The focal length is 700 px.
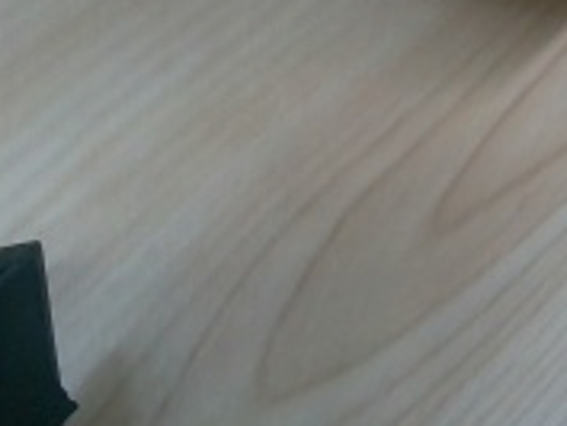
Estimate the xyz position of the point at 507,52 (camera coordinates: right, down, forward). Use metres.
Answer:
(0.043, -0.030, 0.131)

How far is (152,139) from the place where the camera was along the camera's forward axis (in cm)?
12.3

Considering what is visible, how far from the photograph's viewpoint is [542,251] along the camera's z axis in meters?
0.110

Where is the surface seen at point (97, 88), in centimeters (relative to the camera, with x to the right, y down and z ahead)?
(-3.3, -2.2, 12.9)

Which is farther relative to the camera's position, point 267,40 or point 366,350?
point 267,40

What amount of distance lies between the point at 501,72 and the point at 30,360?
95 millimetres

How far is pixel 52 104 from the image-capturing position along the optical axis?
12.8 cm

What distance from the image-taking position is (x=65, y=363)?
0.104 meters

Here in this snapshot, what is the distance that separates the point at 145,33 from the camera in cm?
13.6

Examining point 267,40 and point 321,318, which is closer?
point 321,318

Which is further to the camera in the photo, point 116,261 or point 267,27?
point 267,27

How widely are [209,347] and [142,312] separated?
1.2 centimetres

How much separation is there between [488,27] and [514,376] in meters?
0.069

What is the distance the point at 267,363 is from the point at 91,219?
3.8cm

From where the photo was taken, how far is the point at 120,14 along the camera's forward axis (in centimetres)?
13.8

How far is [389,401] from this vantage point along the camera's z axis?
9.9cm

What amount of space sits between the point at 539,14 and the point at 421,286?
6.4 cm

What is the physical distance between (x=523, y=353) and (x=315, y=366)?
1.24 inches

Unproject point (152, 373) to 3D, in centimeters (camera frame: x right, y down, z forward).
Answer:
(-1.9, 2.4, 10.2)

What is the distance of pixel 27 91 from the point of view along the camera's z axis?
0.130m

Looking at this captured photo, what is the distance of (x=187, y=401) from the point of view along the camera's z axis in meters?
0.100
